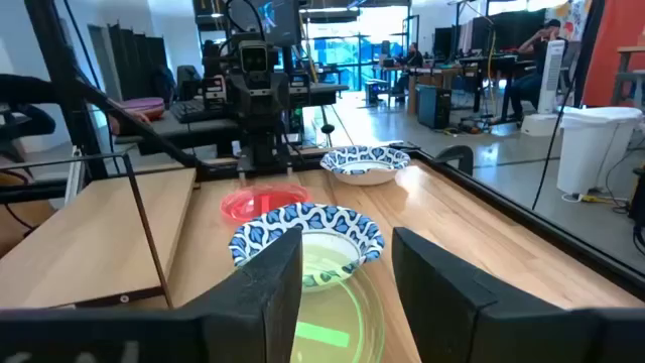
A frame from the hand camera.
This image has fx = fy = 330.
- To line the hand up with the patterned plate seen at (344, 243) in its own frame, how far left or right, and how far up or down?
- 0.8 inches right, 6.8 inches down
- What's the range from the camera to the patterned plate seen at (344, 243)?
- 17.1 inches
